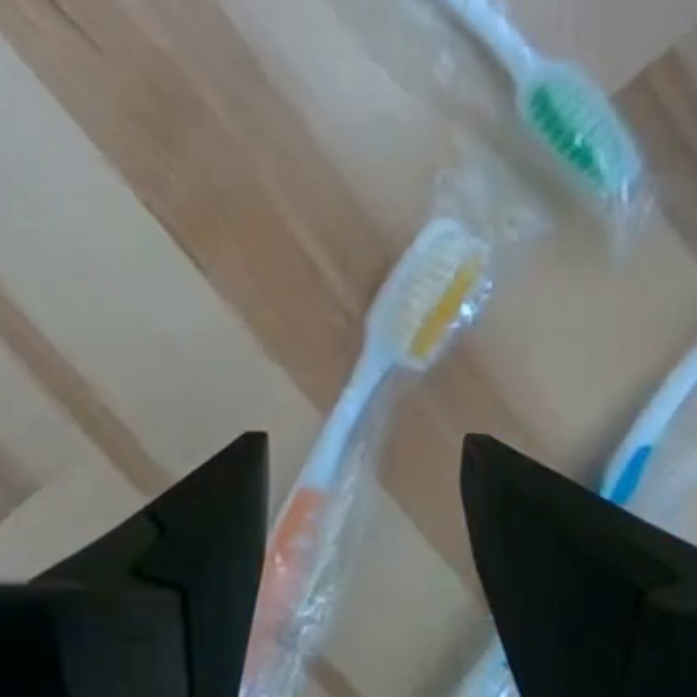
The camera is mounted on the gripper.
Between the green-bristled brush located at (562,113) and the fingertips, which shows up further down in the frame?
The fingertips are further down in the frame.
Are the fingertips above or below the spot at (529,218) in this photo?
The fingertips appear below the spot at (529,218) in the photo.
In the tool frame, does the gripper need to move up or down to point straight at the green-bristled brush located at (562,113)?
The gripper should go up.
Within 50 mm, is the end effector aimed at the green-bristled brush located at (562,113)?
no
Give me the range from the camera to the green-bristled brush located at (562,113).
Maybe 125 mm.
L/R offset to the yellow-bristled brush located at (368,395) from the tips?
About 3 mm right.
